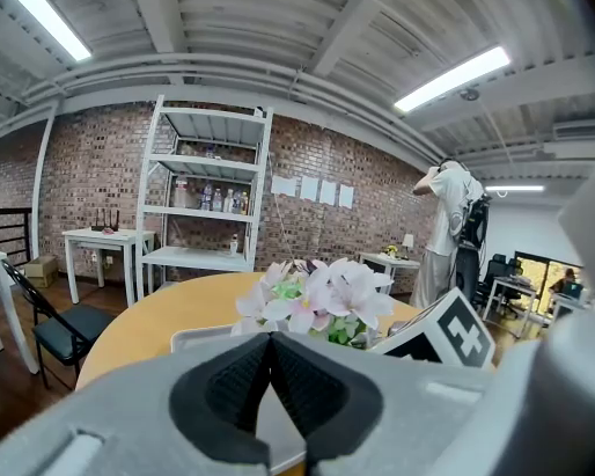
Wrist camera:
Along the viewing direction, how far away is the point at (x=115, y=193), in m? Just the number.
1.401
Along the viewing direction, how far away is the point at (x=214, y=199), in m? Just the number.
1.354
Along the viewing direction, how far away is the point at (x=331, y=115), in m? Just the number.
2.282
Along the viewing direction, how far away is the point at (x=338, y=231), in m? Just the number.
2.506
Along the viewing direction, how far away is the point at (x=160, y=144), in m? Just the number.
1.562
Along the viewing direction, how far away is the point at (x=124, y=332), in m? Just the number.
0.215
